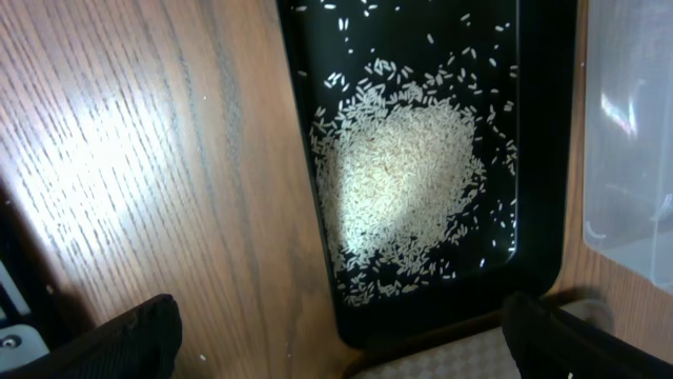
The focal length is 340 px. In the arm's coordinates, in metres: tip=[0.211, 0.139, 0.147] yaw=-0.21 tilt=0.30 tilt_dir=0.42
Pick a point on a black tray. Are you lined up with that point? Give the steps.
Black tray: at (374, 324)
Going straight down, the gripper lands at: (283, 178)
Gap right in the image ~ 0.068 m
Gap up in the image ~ -0.124 m
Image right, in the arm's axes = (cos(yaw), sin(yaw)) = (cos(-0.21), sin(-0.21)) = (0.978, -0.208)
Image up, in the arm's axes = (-sin(yaw), cos(yaw)) = (0.208, 0.978)
Move = gap right * image right + gap up * image up = 0.068 * (0.978, -0.208) + (-0.124) * (0.208, 0.978) = (0.041, -0.135) m
Target = tip + move = (0.211, 0.139) + (0.041, -0.135) = (0.252, 0.004) m
Distance to move = sqrt(0.041**2 + (-0.135)**2) = 0.141 m
Lined up (within 0.02 m)? 0.141 >= 0.02, so no
